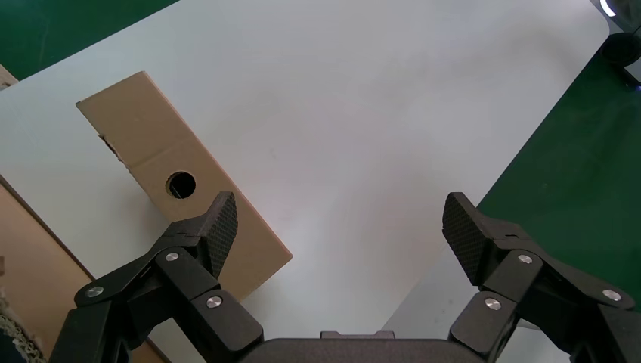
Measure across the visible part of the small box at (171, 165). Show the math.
True size ≈ 17.7 cm
Edges: (108, 87), (264, 280)
Apparent size = √((264 - 108)² + (280 - 87)²) = 248 px
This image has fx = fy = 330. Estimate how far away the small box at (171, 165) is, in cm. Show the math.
Distance = focal length · true size / apparent size = 330 · 17.7 / 248 = 23.6 cm
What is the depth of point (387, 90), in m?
0.601
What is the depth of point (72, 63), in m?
0.444
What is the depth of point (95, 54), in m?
0.455
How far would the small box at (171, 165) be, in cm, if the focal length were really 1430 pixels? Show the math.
Distance = focal length · true size / apparent size = 1430 · 17.7 / 248 = 102.1 cm
